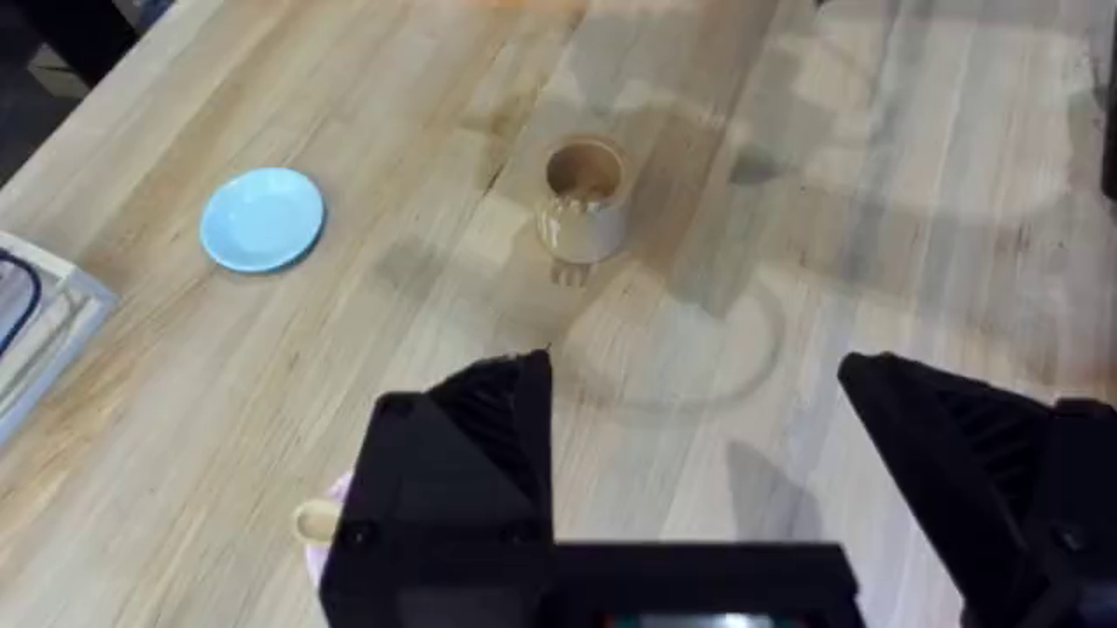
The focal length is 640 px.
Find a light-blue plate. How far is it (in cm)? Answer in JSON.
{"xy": [266, 211], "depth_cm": 42.4}
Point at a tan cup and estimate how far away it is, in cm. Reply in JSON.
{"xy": [583, 211], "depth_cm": 35.5}
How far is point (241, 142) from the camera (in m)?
0.46
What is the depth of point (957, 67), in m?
0.47
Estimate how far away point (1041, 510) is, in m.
0.11
